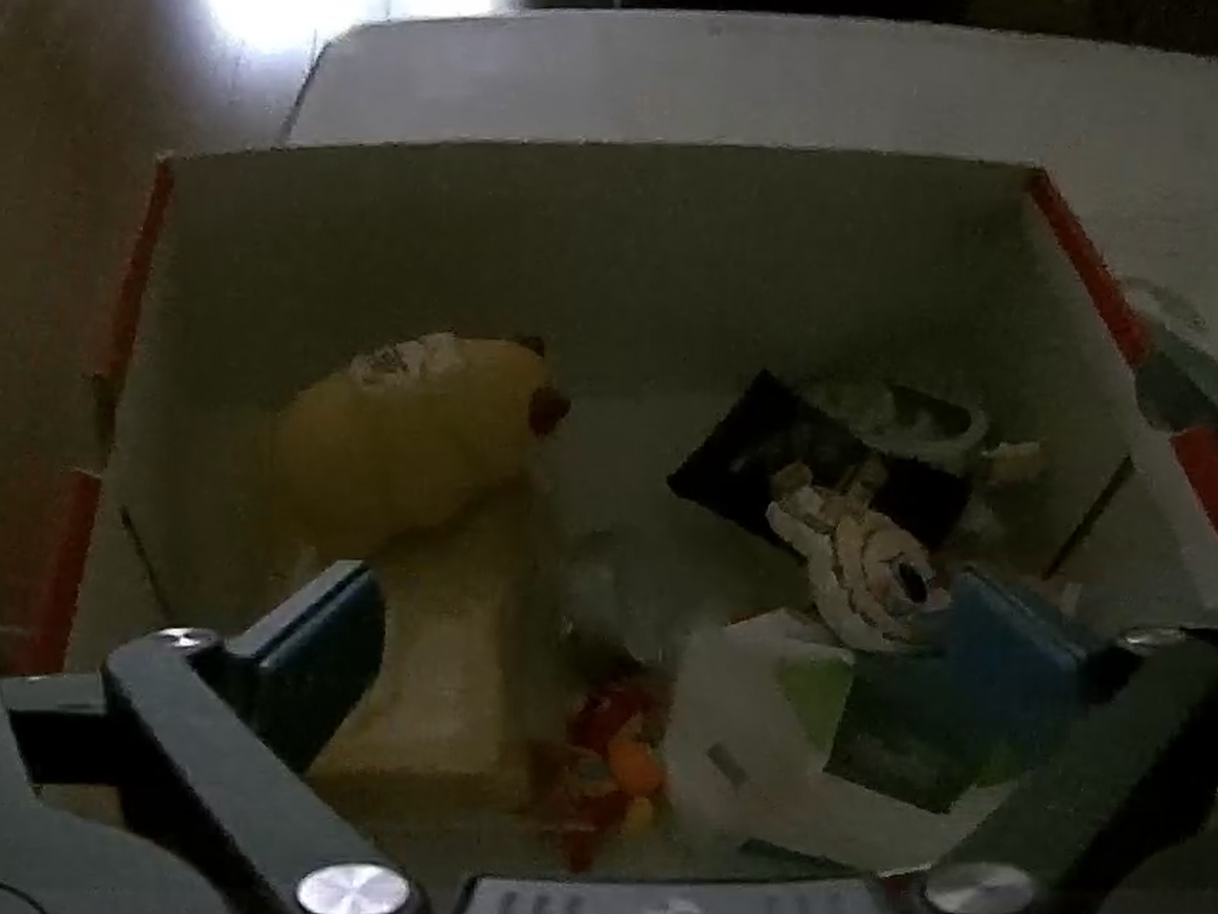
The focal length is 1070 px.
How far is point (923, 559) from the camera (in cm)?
26.2
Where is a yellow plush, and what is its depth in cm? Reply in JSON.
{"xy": [417, 436], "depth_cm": 25.4}
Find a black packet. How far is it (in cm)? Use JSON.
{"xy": [796, 457], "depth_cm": 30.6}
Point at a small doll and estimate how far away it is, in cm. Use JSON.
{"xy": [860, 550], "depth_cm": 25.6}
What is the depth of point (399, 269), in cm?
31.8
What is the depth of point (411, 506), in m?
0.257
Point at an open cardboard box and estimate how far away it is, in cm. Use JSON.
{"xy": [596, 214], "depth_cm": 31.8}
